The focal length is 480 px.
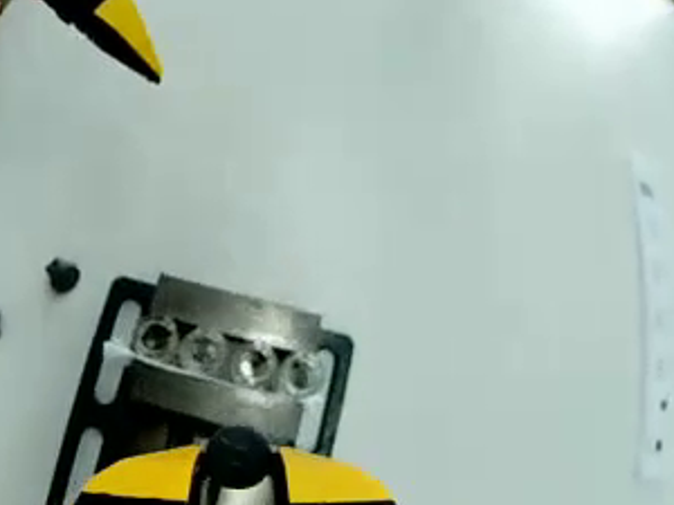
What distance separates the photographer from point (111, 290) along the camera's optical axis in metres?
0.236

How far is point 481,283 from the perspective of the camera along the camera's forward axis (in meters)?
0.310

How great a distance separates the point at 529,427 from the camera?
0.288 meters

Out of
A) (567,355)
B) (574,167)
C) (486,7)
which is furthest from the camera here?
(486,7)

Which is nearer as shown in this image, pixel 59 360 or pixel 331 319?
pixel 59 360

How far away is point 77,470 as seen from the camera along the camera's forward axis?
20.3 centimetres

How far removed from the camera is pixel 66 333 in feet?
0.742

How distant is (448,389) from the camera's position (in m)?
0.280

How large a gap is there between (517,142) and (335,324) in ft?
0.708

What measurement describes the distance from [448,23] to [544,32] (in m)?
0.133

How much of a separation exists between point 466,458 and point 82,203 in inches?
11.06

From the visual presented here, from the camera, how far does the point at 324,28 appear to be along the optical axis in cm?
34.7

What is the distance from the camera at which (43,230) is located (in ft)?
0.783

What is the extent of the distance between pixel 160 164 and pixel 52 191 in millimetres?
69

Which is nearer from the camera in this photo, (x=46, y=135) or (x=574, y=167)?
(x=46, y=135)

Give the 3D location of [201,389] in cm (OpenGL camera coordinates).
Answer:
(-5.7, -6.1, -19.8)

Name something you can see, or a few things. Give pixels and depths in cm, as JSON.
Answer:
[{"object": "dark stopper", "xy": [234, 456], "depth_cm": 11.6}, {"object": "black vise", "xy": [122, 429], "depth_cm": 21.2}]

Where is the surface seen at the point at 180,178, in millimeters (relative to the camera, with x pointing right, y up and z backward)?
(-93, 45, -274)
